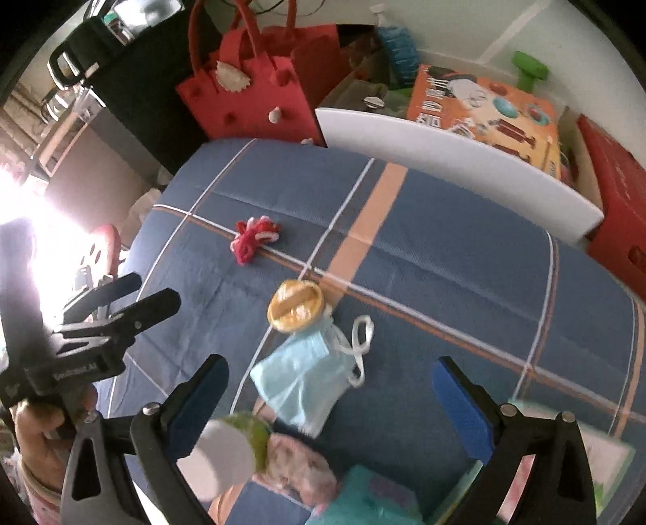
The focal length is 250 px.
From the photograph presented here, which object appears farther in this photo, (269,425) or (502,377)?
(269,425)

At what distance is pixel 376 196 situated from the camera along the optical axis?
255 millimetres

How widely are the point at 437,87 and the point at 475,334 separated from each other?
350 mm

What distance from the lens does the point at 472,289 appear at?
8.03 inches

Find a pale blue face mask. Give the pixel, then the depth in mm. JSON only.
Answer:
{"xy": [311, 375], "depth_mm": 191}

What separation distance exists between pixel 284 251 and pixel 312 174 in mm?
108

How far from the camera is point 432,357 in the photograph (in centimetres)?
19.5

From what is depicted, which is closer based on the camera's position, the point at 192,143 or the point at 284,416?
the point at 284,416

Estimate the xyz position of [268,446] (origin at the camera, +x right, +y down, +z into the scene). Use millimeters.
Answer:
(-48, 131, 165)

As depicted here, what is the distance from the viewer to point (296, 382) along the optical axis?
0.622 feet

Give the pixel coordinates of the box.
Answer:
(601,456)

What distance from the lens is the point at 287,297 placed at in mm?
218

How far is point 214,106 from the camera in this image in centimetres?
34.2

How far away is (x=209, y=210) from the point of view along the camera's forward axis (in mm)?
298

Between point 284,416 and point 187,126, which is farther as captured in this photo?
point 187,126

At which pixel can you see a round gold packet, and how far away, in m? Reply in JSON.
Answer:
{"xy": [294, 306], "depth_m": 0.211}

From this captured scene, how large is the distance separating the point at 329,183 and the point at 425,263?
0.14m

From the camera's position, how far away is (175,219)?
1.019 feet

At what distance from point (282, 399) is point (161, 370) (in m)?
0.18

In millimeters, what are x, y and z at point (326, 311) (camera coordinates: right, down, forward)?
(-1, 24, 217)

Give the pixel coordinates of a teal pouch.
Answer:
(372, 501)
